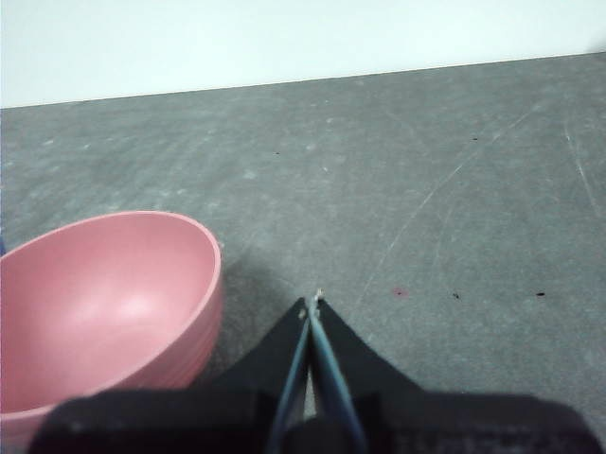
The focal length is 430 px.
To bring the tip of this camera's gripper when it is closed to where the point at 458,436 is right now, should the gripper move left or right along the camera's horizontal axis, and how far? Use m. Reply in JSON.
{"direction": "right", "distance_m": 0.018}

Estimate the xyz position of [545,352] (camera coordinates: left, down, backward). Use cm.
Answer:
(-13.4, 7.2, -24.5)

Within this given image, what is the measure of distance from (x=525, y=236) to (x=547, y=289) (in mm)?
57

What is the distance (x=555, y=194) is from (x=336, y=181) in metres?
0.20

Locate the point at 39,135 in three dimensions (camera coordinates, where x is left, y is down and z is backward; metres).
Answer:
(0.427, -0.142, -0.674)

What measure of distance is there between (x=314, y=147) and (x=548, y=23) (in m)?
0.45

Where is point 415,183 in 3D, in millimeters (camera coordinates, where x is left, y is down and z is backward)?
(-101, -41, -414)

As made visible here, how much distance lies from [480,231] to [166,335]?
0.25 meters

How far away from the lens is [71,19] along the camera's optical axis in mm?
733

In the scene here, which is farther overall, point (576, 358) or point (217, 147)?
point (217, 147)

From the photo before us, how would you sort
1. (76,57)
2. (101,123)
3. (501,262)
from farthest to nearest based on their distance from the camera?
1. (76,57)
2. (101,123)
3. (501,262)

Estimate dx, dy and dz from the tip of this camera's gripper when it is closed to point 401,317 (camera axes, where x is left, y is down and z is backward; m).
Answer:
(-0.059, 0.034, -0.146)

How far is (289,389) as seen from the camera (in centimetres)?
8.6

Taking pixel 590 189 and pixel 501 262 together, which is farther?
pixel 590 189

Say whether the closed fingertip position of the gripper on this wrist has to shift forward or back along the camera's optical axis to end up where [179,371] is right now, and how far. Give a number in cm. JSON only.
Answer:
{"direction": "forward", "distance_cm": 6.4}

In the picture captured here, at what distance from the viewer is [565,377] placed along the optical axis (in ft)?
0.76

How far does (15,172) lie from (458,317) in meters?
0.57

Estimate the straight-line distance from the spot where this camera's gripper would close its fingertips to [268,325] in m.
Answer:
0.16

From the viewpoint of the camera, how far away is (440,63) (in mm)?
716

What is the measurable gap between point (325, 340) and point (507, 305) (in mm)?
216

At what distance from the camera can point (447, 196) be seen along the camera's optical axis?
0.39 meters

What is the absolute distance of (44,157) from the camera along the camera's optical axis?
59.2 cm

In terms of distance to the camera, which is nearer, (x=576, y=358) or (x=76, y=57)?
(x=576, y=358)

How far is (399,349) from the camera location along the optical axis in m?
0.26

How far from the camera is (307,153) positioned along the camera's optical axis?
0.50m

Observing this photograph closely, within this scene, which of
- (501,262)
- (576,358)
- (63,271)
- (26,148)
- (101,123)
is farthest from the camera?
(101,123)

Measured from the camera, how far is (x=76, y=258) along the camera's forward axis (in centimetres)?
28.2
